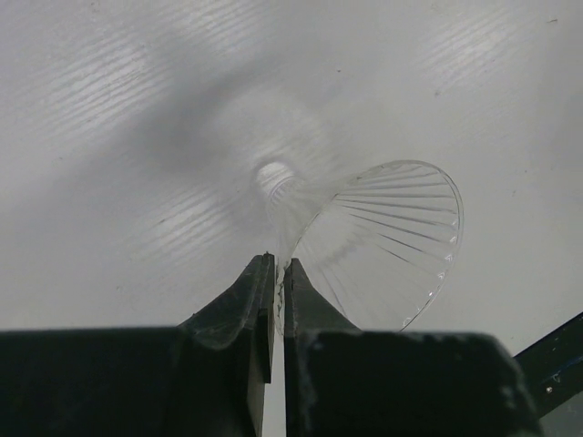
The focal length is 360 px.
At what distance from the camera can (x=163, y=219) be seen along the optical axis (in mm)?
210

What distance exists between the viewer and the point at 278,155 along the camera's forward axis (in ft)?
0.70

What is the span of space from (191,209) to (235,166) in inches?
1.45

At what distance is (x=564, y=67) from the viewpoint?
0.803 feet

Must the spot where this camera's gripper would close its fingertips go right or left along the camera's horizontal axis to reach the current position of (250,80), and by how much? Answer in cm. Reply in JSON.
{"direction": "left", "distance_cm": 2.0}

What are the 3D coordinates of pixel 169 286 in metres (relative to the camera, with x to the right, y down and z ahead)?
(-0.080, 0.041, 0.228)

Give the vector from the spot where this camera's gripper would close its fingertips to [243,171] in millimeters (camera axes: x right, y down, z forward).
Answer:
(-26, -46, 62)

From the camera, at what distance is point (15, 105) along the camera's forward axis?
0.17 metres

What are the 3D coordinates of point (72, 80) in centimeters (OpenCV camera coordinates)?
(-10.7, -6.8, 17.0)

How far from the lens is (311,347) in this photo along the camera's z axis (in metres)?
0.03

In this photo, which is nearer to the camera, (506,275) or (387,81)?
(387,81)

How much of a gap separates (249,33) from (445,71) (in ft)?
0.41

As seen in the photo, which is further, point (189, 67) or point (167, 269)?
point (167, 269)

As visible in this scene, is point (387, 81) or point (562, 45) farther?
point (562, 45)

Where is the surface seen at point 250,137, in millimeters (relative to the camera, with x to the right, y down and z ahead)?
(-26, -49, 204)

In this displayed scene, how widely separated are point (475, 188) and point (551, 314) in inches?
7.78

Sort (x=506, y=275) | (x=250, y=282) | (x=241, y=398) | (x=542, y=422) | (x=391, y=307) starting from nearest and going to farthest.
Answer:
(x=241, y=398), (x=250, y=282), (x=391, y=307), (x=506, y=275), (x=542, y=422)

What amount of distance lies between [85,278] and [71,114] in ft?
0.31

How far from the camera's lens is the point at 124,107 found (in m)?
0.18

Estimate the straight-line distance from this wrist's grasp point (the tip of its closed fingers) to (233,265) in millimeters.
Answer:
93

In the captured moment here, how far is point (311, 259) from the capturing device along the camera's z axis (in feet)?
0.66

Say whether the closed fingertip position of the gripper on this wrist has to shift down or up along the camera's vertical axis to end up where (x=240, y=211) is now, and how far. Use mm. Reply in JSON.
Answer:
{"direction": "up", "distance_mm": 23}

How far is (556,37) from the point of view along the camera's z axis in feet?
0.77

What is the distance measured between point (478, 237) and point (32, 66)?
1.013ft

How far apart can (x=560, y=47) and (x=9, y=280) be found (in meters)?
0.37

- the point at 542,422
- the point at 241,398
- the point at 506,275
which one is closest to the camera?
the point at 241,398

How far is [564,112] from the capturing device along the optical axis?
0.26 m
